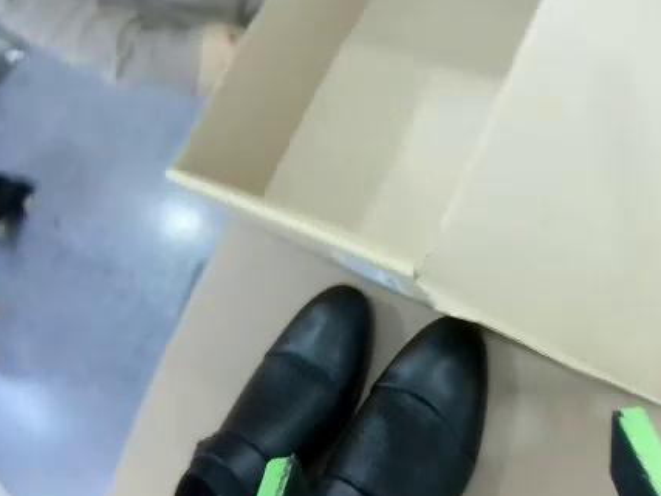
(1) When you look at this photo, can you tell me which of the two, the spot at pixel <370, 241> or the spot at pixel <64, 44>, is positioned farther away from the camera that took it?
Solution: The spot at pixel <64, 44>
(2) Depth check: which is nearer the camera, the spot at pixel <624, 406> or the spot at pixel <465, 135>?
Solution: The spot at pixel <624, 406>
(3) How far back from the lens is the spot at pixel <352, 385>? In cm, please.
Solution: 40.6 cm
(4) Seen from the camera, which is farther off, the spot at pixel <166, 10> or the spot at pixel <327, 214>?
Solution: The spot at pixel <166, 10>
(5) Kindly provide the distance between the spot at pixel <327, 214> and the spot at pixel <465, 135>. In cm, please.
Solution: 13.3 cm
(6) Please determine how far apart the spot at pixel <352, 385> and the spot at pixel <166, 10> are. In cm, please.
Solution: 50.6 cm
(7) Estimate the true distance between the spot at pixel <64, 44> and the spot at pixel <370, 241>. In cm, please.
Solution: 40.6 cm
